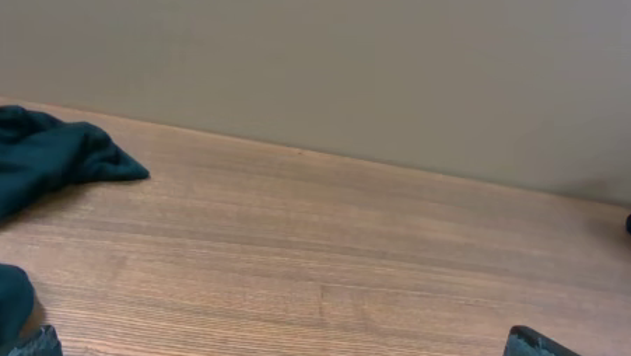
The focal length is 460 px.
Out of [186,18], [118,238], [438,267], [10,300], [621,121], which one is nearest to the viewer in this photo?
[10,300]

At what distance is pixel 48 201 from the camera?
39.5cm

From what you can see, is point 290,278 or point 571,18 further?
point 571,18

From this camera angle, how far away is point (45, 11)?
50.9 cm

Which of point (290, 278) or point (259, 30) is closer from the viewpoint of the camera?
point (290, 278)

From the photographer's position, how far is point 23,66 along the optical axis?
537mm

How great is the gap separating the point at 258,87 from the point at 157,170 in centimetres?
17.6

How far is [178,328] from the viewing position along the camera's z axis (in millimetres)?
310

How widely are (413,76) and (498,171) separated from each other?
0.21m

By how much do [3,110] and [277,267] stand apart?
0.31m

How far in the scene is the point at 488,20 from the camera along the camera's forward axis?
0.57 metres

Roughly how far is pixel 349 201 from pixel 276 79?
0.18 meters

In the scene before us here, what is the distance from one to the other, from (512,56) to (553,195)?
0.24 m

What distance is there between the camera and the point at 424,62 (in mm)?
594

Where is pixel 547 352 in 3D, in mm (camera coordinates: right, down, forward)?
(41, 31, 82)

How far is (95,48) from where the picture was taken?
53.7cm

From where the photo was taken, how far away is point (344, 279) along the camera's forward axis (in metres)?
0.41

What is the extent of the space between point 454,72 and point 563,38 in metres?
0.14

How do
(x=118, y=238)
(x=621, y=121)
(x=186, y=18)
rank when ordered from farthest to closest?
(x=621, y=121) > (x=186, y=18) > (x=118, y=238)

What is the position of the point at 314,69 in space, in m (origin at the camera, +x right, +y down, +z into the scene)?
(-0.003, -0.138, 0.583)

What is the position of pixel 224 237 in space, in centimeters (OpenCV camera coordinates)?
(-8.5, 5.5, 41.7)

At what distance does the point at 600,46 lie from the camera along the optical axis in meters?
0.61

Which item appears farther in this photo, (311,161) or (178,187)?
(311,161)
